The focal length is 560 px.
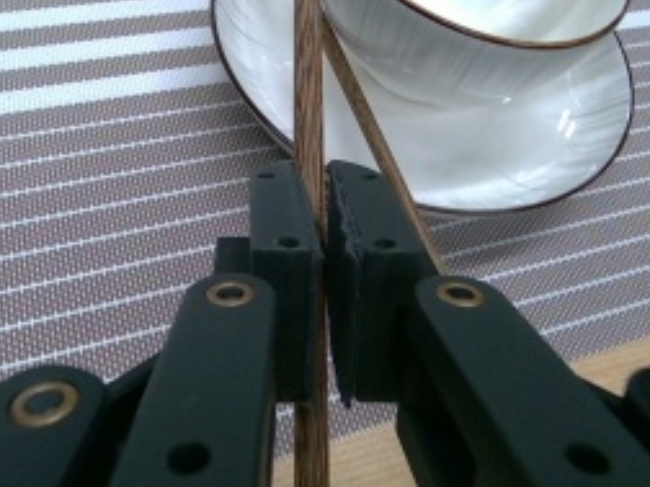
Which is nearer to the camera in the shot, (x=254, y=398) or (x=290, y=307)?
(x=254, y=398)

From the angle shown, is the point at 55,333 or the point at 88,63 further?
the point at 88,63

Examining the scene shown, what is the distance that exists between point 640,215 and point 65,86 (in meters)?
0.253

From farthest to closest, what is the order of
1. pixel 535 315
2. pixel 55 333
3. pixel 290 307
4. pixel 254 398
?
pixel 535 315
pixel 55 333
pixel 290 307
pixel 254 398

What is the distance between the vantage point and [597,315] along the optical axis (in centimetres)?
22.9

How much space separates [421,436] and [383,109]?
0.184m

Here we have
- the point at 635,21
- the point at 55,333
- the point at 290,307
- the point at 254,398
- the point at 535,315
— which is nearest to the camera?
the point at 254,398

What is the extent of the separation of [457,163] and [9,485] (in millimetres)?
214

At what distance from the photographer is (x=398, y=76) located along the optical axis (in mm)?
202

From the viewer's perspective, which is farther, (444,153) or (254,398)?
(444,153)

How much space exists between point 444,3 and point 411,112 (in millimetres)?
46

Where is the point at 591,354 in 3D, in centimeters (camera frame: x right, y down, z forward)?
(10.0, 4.1, 22.1)

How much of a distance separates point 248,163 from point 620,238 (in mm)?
161

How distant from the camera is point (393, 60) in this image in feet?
0.643

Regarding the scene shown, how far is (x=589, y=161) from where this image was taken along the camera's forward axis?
228mm

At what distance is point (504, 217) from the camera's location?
23.9cm

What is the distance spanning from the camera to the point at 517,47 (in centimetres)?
17.8

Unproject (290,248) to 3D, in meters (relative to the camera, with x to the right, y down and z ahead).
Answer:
(-0.005, 0.001, 0.081)

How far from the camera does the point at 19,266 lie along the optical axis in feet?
0.606

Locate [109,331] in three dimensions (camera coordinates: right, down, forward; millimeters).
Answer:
(-72, 29, 183)

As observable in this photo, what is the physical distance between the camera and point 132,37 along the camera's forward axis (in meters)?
0.238

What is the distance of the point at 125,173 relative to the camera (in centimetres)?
20.9

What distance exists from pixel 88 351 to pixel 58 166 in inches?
2.91
